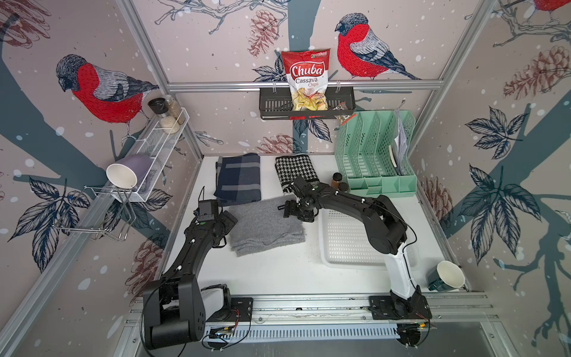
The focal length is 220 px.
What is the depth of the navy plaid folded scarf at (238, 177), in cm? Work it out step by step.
Opposite edges: (215, 177), (260, 177)
Real size: about 23.0 cm
Apparent size = 260 - 215 = 45 px
Depth = focal length * real size / apparent size = 220 * 23.0 / 45 = 112.4 cm
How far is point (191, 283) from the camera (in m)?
0.418
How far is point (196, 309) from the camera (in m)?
0.422
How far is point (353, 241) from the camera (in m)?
0.906
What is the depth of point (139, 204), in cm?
81.5
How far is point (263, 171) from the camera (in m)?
1.166
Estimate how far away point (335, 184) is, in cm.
100.7
